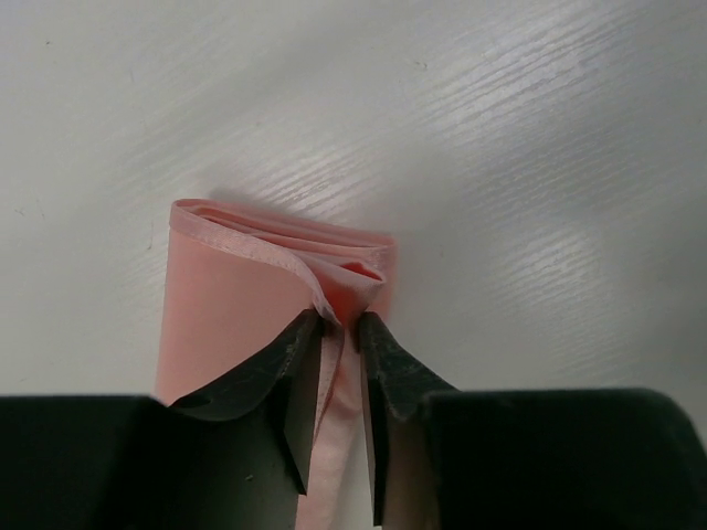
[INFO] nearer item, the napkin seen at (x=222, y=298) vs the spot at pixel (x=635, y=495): The spot at pixel (x=635, y=495).
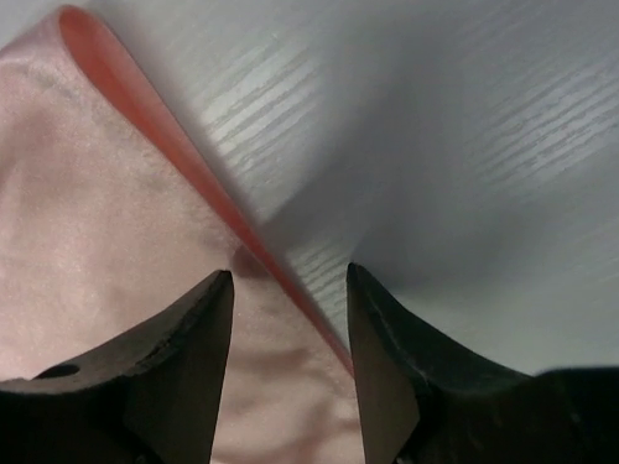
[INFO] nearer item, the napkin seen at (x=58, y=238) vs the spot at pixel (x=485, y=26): The spot at pixel (x=485, y=26).
